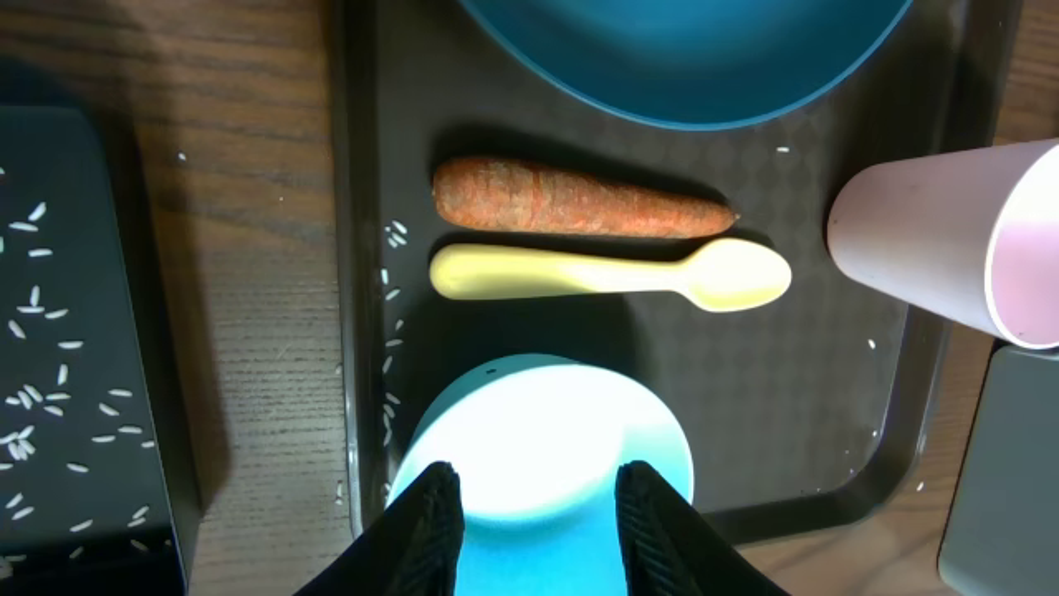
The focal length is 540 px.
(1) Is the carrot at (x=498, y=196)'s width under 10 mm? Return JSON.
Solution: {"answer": false}
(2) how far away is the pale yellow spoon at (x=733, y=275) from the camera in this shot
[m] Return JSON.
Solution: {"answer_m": 0.240}
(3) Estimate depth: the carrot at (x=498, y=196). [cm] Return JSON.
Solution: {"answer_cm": 18.9}
